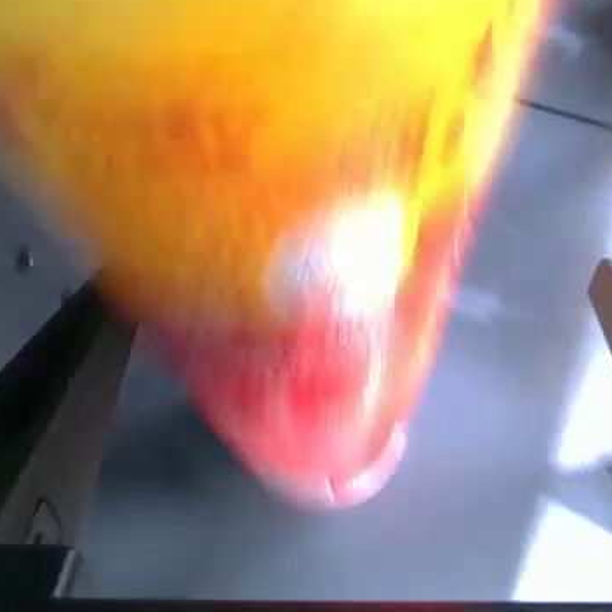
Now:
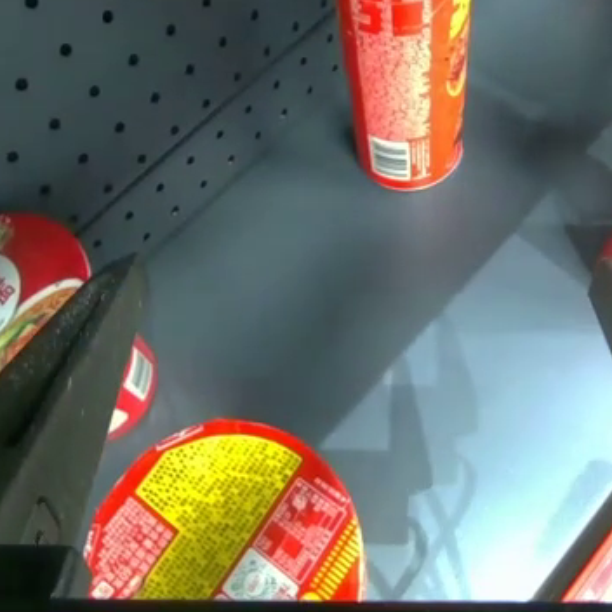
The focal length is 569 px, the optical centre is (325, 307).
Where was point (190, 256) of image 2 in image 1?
out of view
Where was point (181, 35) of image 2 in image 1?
out of view
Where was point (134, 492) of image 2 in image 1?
out of view
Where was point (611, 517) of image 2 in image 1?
out of view
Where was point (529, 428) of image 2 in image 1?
out of view
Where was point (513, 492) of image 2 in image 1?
out of view
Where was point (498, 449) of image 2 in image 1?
out of view
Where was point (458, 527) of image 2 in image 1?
out of view
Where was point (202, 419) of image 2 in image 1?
out of view
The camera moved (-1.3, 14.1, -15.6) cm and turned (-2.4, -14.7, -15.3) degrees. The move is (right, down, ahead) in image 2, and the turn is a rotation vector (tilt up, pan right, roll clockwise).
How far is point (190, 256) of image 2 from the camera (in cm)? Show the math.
In image 1: out of view, so can't triangulate
Estimated depth: about 36.0 cm
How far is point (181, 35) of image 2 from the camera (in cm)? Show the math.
In image 1: out of view, so can't triangulate
Estimated depth: about 28.5 cm
